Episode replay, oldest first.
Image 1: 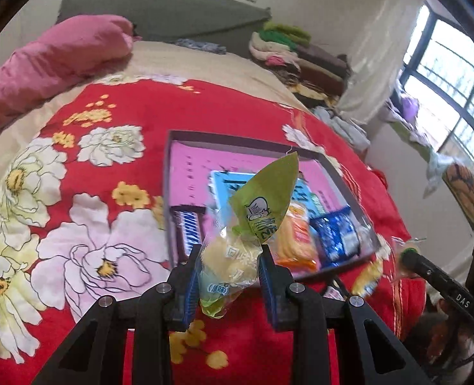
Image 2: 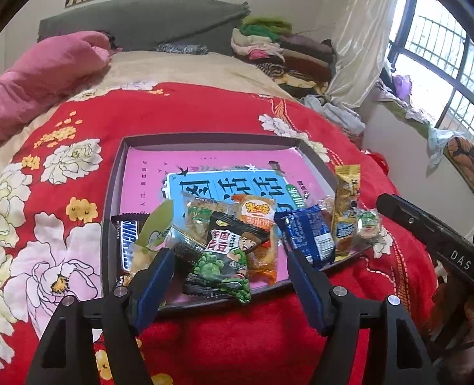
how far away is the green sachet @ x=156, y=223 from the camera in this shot Approximately 10.6 centimetres.
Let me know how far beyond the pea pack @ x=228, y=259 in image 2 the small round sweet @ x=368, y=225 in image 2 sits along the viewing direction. Approximately 6.6 centimetres.
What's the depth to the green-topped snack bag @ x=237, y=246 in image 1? Approximately 10.5 centimetres.
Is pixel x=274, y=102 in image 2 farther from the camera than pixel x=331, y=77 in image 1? No.
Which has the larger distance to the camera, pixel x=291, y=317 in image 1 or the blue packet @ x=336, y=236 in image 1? The blue packet @ x=336, y=236 in image 1.
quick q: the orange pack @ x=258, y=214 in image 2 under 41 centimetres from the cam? Yes.
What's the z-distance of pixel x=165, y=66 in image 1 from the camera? Approximately 64.5 centimetres.
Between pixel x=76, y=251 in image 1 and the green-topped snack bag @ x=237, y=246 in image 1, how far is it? Approximately 16.5 centimetres.
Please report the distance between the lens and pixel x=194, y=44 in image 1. Approximately 130.1 centimetres.
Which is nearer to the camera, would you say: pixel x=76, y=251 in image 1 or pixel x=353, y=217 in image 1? Pixel x=76, y=251 in image 1.
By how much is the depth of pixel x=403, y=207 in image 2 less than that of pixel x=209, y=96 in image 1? 35.4 centimetres.
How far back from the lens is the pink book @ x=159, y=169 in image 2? Approximately 24.7 centimetres.
